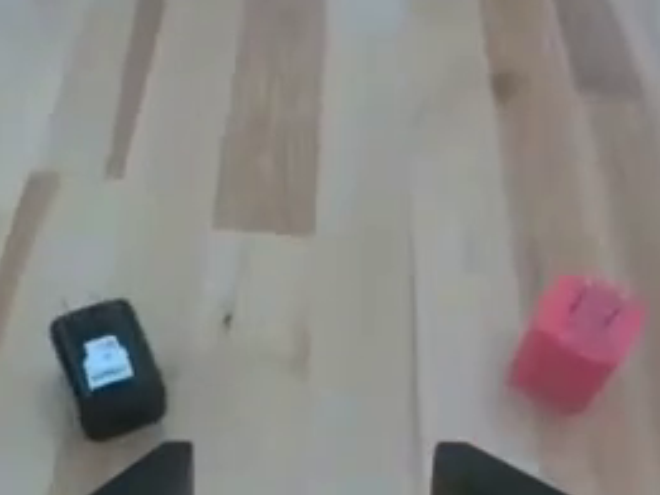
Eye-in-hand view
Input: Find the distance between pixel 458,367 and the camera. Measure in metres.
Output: 0.332 m
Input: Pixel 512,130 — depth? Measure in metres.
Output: 0.429 m
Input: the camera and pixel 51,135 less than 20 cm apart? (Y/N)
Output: N
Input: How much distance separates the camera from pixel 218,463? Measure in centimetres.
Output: 29.3 cm
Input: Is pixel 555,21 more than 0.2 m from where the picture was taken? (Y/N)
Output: Y
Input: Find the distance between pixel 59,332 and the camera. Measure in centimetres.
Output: 28.6 cm
